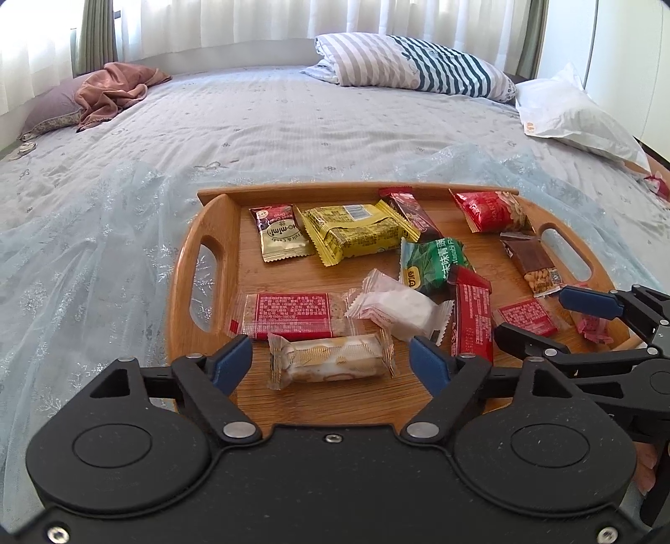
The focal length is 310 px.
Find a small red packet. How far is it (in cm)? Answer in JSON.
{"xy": [527, 315], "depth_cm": 20.3}
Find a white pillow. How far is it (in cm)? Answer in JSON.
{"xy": [573, 112], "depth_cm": 68.0}
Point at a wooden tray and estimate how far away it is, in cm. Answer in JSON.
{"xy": [185, 268], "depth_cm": 18.0}
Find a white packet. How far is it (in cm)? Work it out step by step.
Position in the image: (398, 309)
Endpoints: (360, 292), (434, 330)
Apparent size = sqrt((434 - 360)^2 + (330 - 292)^2) = 83 px
Real size: about 5.4 cm
Distance = focal length * real size / apparent size = 310 * 5.4 / 83 = 20.2 cm
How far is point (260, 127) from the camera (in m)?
0.49
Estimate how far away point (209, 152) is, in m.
0.41
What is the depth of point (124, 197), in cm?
25.0
